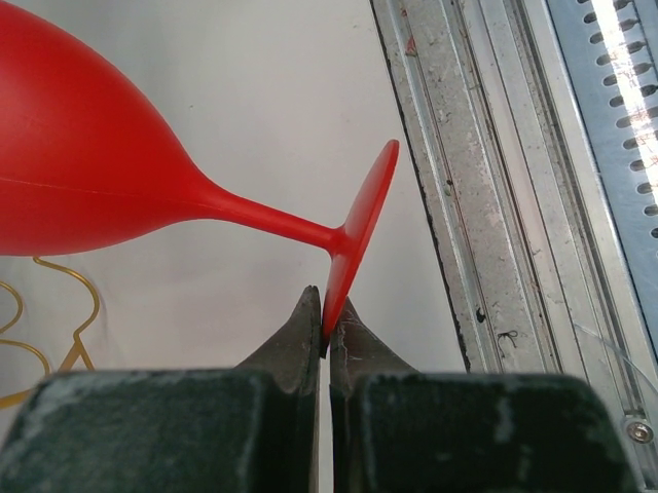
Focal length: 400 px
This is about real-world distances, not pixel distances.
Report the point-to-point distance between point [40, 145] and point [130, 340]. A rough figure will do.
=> 355 mm
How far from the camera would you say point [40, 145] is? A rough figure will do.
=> 102 mm
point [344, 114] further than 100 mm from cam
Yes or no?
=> Yes
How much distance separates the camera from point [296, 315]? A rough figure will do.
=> 112 mm
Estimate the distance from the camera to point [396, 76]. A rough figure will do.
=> 252 mm
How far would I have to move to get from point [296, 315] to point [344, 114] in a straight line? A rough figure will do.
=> 195 mm
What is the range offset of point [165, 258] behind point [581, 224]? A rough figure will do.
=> 170 mm
